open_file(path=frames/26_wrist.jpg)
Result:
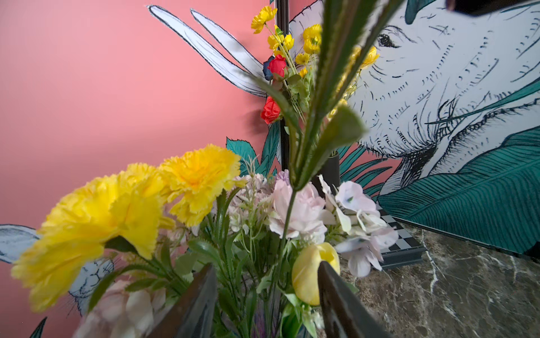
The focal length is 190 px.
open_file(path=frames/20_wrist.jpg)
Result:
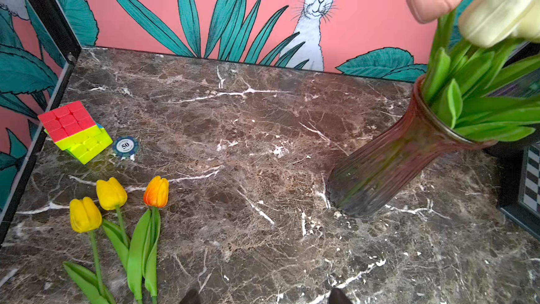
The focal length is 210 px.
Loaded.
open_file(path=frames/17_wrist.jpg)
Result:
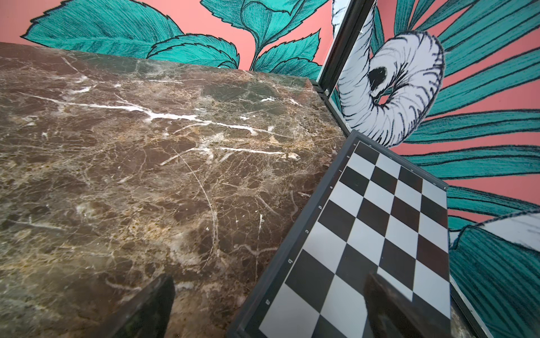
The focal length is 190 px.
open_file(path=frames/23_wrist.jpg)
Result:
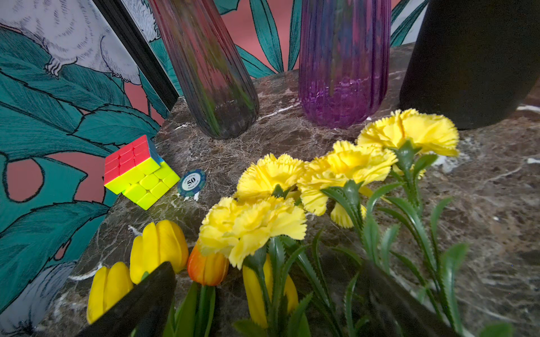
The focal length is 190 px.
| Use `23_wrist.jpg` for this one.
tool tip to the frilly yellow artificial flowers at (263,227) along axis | 1.9 cm. |
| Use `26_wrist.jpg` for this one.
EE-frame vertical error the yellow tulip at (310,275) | Down: 3.7 cm. |
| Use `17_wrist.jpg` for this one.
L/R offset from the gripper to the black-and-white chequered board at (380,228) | Right: 10.0 cm. |
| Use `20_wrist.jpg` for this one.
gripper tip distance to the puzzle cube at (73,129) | 36.0 cm. |
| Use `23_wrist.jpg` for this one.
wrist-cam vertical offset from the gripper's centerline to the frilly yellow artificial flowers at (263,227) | Up: 0.8 cm. |
